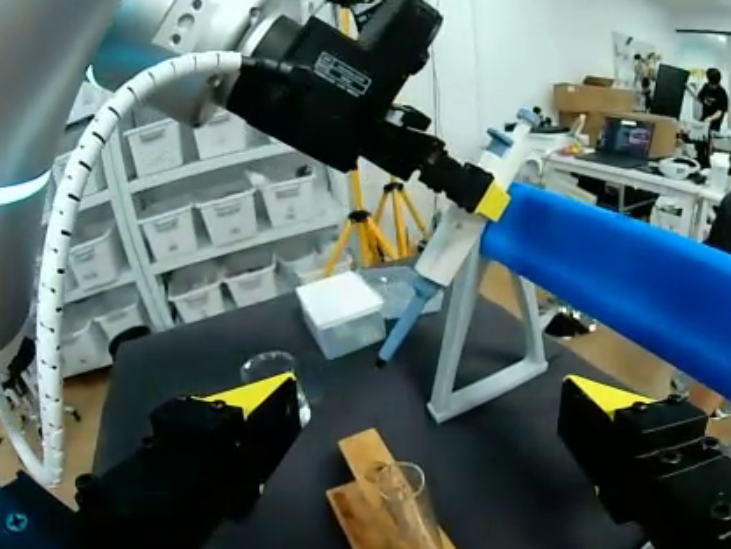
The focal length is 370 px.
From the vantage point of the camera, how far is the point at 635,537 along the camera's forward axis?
0.660 ft

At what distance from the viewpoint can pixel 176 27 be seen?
0.408 ft

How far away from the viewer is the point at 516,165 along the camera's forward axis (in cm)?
24.2

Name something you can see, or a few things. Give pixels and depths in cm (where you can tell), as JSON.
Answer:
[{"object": "pipette", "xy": [458, 241], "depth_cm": 25.9}, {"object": "stand", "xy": [652, 290], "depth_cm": 16.1}, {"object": "clear test tube", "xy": [409, 511]}]

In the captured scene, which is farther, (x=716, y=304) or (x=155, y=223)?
(x=155, y=223)

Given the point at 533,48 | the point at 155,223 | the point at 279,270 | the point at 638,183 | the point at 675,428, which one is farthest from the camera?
the point at 533,48

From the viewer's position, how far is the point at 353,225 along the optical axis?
1.883 metres

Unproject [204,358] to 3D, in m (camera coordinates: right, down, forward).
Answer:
(-0.277, 0.143, 0.576)

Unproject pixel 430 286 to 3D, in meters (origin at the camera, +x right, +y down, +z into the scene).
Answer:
(0.048, 0.009, 0.273)

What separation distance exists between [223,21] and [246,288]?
1.910 m

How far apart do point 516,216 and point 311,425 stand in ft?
1.099

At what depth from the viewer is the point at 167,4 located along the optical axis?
11.7 cm

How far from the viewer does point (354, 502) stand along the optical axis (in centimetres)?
30.8

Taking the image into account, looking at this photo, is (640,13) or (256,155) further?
(640,13)

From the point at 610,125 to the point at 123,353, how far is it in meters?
2.327

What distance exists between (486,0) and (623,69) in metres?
2.074

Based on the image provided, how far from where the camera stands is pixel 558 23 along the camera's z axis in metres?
2.461

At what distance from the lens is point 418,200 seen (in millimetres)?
2619
